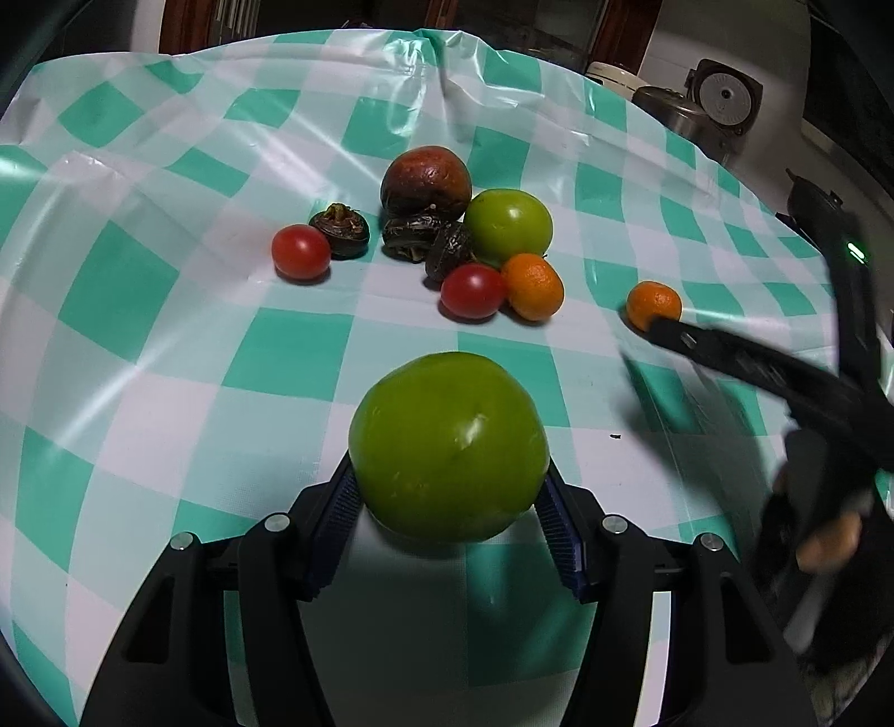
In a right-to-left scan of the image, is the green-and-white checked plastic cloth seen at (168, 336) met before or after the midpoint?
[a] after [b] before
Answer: [a] after
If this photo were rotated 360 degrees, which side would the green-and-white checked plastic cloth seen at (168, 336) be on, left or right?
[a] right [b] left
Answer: [b] left
